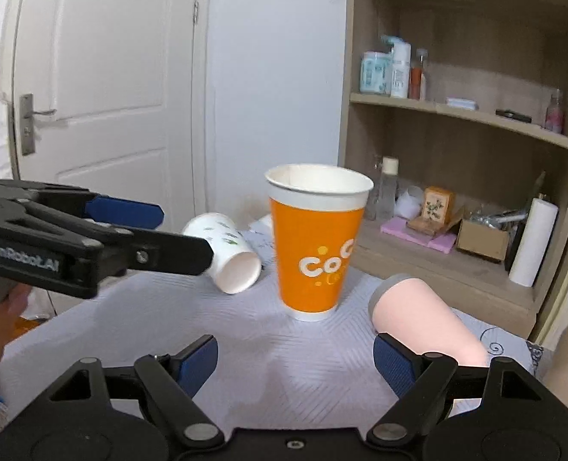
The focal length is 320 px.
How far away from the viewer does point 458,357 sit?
0.183 metres

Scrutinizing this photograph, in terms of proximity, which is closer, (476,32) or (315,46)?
(476,32)

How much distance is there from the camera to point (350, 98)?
0.606 m

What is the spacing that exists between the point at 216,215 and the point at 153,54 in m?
1.068

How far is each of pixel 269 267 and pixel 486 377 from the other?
1.060 feet

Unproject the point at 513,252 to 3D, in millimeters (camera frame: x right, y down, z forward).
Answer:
(485, 33, 550)

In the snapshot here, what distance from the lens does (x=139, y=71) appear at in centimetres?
103.1

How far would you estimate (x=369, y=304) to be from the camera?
270 millimetres

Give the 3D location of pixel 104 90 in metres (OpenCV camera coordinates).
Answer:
(-0.643, -0.525, 0.944)

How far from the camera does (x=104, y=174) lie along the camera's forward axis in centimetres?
104.3

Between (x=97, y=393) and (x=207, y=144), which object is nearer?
(x=97, y=393)

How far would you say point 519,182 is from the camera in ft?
2.069

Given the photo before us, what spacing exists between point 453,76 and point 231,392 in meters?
0.840

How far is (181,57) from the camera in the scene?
115.8 centimetres

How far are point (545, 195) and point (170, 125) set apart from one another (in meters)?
1.300

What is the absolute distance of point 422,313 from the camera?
22.4 cm

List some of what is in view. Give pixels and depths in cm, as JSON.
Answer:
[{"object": "white leaf-print cup", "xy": [226, 253], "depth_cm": 31.4}, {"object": "pink cup", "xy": [422, 317], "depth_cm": 22.2}, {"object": "door", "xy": [97, 100], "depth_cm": 93.2}]

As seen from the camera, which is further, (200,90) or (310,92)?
(200,90)
